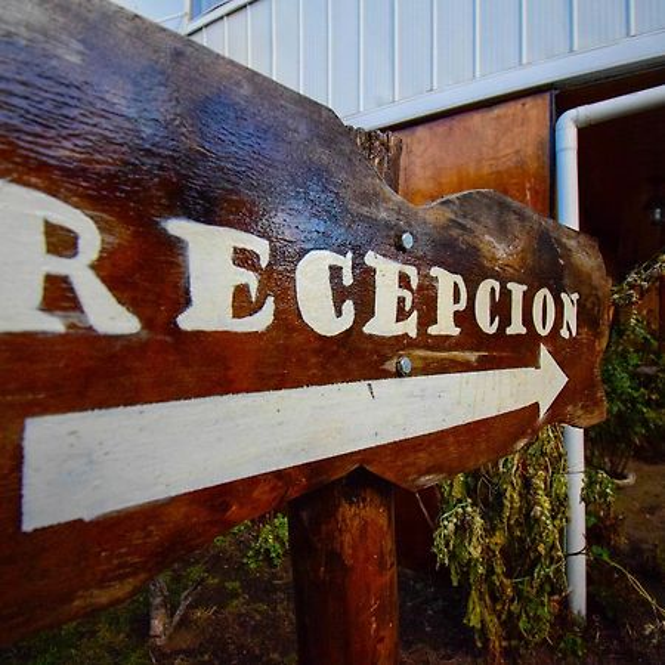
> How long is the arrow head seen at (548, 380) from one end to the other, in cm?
It's about 12.9 cm long.
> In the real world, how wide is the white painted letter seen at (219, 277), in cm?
About 10.1 cm, judging by the image.
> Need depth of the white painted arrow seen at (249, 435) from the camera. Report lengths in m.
Roughly 0.838 m from the viewpoint.
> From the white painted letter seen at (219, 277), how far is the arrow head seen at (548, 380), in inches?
My estimate is 27.4 in.
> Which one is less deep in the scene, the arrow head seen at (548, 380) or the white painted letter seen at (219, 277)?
The closer one is the white painted letter.
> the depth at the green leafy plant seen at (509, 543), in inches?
83.5 in from the camera.
